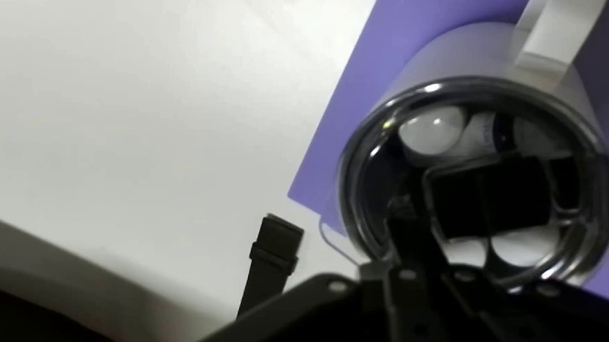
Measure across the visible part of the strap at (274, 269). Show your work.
True size ≈ 2.8 cm
Opposite edges: (251, 264), (290, 273)
Apparent size = sqrt((290 - 251)^2 + (273 - 264)^2) = 40 px
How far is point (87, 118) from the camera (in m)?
0.330
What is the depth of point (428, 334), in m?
0.097
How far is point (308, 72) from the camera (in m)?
0.265
